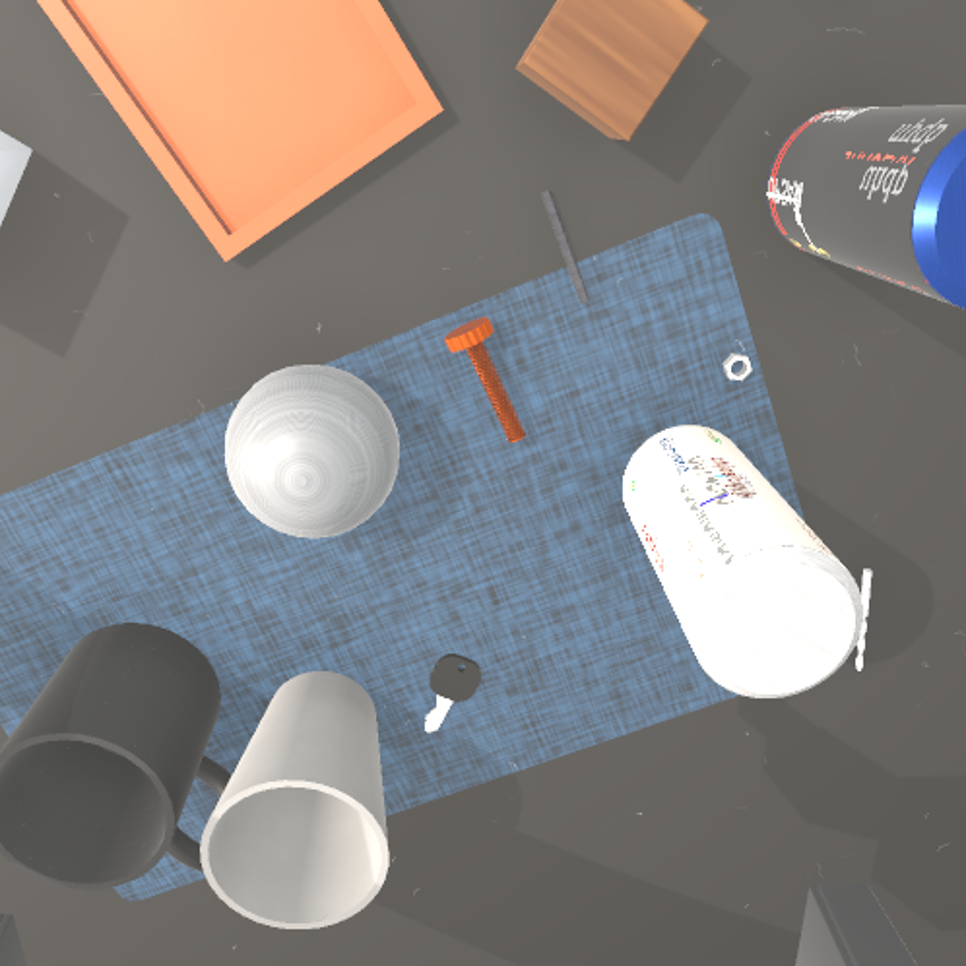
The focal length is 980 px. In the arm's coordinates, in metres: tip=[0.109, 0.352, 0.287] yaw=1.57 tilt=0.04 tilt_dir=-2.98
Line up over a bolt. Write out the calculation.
Bolt: pixel (485, 371)
Going straight down, the gripper lands at: (434, 382)
Offset right in the picture ≈ 0.020 m
Offset up in the picture ≈ 0.008 m
Picture right, in the arm's axes = (cos(yaw), sin(yaw)) = (cos(1.57), sin(1.57)) = (0.001, 1.000)
Picture up, in the arm's axes = (-sin(yaw), cos(yaw)) = (-1.000, 0.001)
Move = offset right × picture right + offset up × picture up = 0.020 × (0.001, 1.000) + 0.008 × (-1.000, 0.001) = (-0.008, 0.020) m
New position = tip + move = (0.109, 0.352) + (-0.008, 0.020) = (0.101, 0.372) m
Length of the move = √((-0.008)² + 0.020²) = 0.022 m
Lined up before moving (within 0.02 m)? 0.022 ≥ 0.02, so no
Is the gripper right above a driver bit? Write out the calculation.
Driver bit: pixel (565, 245)
Going straight down, the gripper lands at: (434, 382)
Offset right in the picture ≈ 0.052 m
Offset up in the picture ≈ 0.055 m
Picture right, in the arm's axes = (cos(yaw), sin(yaw)) = (cos(1.57), sin(1.57)) = (0.001, 1.000)
Picture up, in the arm's axes = (-sin(yaw), cos(yaw)) = (-1.000, 0.001)
Move = offset right × picture right + offset up × picture up = 0.052 × (0.001, 1.000) + 0.055 × (-1.000, 0.001) = (-0.055, 0.052) m
New position = tip + move = (0.109, 0.352) + (-0.055, 0.052) = (0.054, 0.404) m
Length of the move = √((-0.055)² + 0.052²) = 0.076 m
Lined up (within 0.02 m)? 0.076 ≥ 0.02, so no
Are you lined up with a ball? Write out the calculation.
Ball: pixel (311, 450)
Going straight down, the gripper lands at: (434, 382)
Offset right in the picture ≈ -0.043 m
Offset up in the picture ≈ -0.007 m
Picture right, in the arm's axes = (cos(yaw), sin(yaw)) = (cos(1.57), sin(1.57)) = (0.001, 1.000)
Picture up, in the arm's axes = (-sin(yaw), cos(yaw)) = (-1.000, 0.001)
Move = offset right × picture right + offset up × picture up = -0.043 × (0.001, 1.000) + (-0.007) × (-1.000, 0.001) = (0.007, -0.043) m
New position = tip + move = (0.109, 0.352) + (0.007, -0.043) = (0.116, 0.309) m
Length of the move = √(0.007² + (-0.043)²) = 0.044 m
Lined up (within 0.02 m)? 0.044 ≥ 0.02, so no
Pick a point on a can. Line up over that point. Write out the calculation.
Can: pixel (740, 565)
Going straight down, the gripper lands at: (434, 382)
Offset right in the picture ≈ 0.091 m
Offset up in the picture ≈ -0.024 m
Picture right, in the arm's axes = (cos(yaw), sin(yaw)) = (cos(1.57), sin(1.57)) = (0.001, 1.000)
Picture up, in the arm's axes = (-sin(yaw), cos(yaw)) = (-1.000, 0.001)
Move = offset right × picture right + offset up × picture up = 0.091 × (0.001, 1.000) + (-0.024) × (-1.000, 0.001) = (0.024, 0.091) m
New position = tip + move = (0.109, 0.352) + (0.024, 0.091) = (0.133, 0.443) m
Length of the move = √(0.024² + 0.091²) = 0.094 m
Lined up before moving (within 0.02 m)? 0.094 ≥ 0.02, so no
